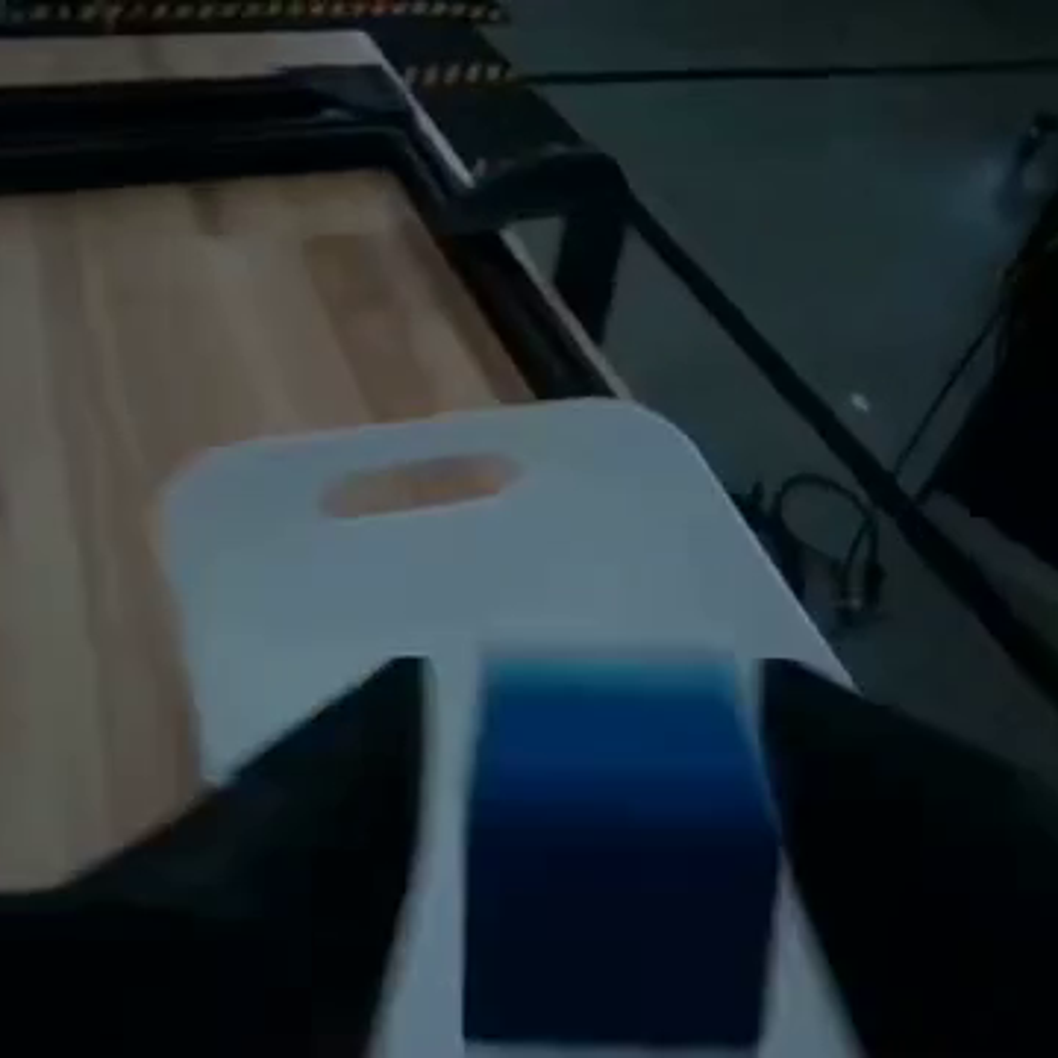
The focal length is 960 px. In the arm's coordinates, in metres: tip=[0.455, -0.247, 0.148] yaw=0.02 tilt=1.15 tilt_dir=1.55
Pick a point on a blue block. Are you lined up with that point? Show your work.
Blue block: pixel (621, 847)
Going straight down, the gripper lands at: (600, 696)
Gap right in the picture ≈ -0.001 m
Gap up in the picture ≈ -0.024 m
Picture right, in the arm's axes = (cos(yaw), sin(yaw)) = (cos(0.02), sin(0.02)) = (1.000, 0.020)
Picture up, in the arm's axes = (-sin(yaw), cos(yaw)) = (-0.020, 1.000)
Move = gap right · picture right + gap up · picture up = -0.001 · (1.000, 0.020) + (-0.024) · (-0.020, 1.000) = (-0.001, -0.024) m
Target = tip + move = (0.455, -0.247) + (-0.001, -0.024) = (0.454, -0.271) m
Length of the move = √((-0.001)² + (-0.024)²) = 0.024 m
Lined up (within 0.02 m)? 0.024 ≥ 0.02, so no
